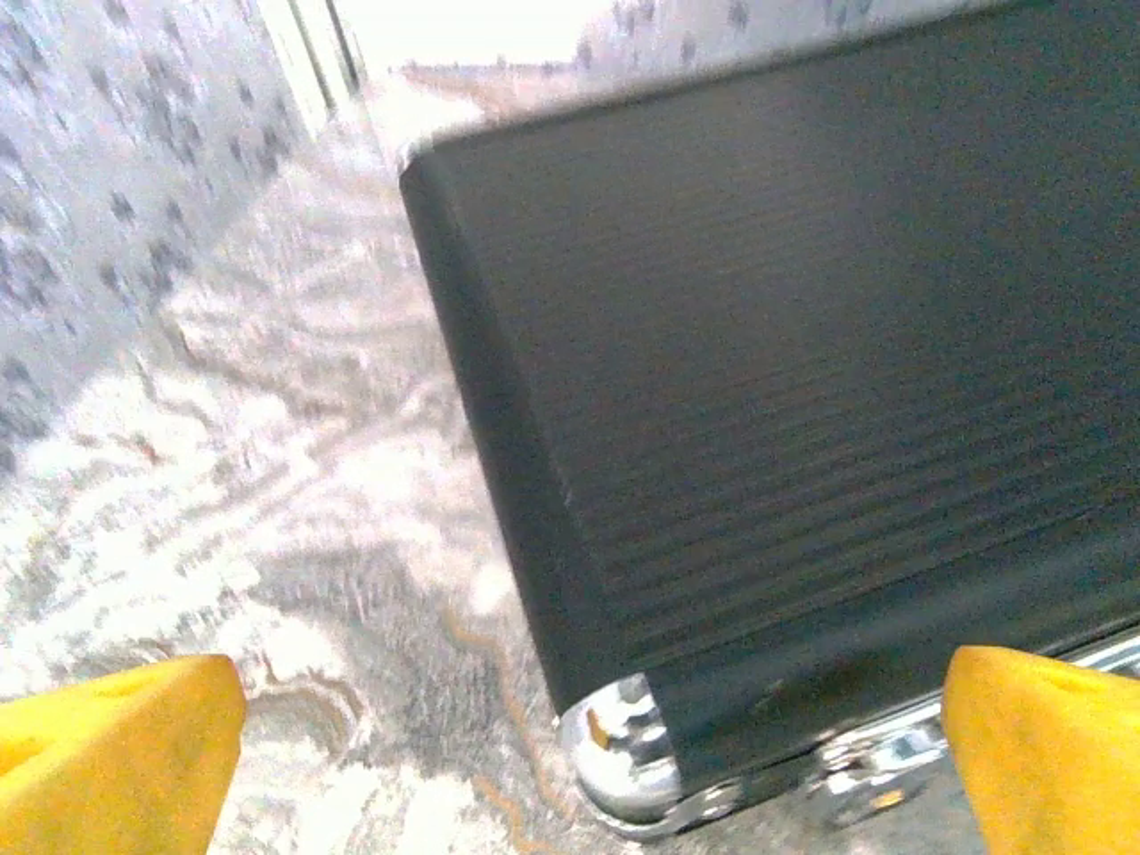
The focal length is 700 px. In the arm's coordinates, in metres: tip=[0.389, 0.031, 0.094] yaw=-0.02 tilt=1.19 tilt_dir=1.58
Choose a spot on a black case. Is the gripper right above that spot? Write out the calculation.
Black case: at (793, 321)
Going straight down, the gripper lands at: (596, 734)
Error right in the picture: about 0.044 m
Error up in the picture: about 0.084 m
Picture right, in the arm's axes = (cos(yaw), sin(yaw)) = (cos(-0.02), sin(-0.02)) = (1.000, -0.020)
Picture up, in the arm's axes = (-sin(yaw), cos(yaw)) = (0.020, 1.000)
Move = error right * picture right + error up * picture up = 0.044 * (1.000, -0.020) + 0.084 * (0.020, 1.000) = (0.046, 0.083) m
New position = tip + move = (0.389, 0.031) + (0.046, 0.083) = (0.435, 0.114) m
Length of the move = sqrt(0.046^2 + 0.083^2) = 0.095 m
Lined up (within 0.02 m)? 0.095 >= 0.02, so no
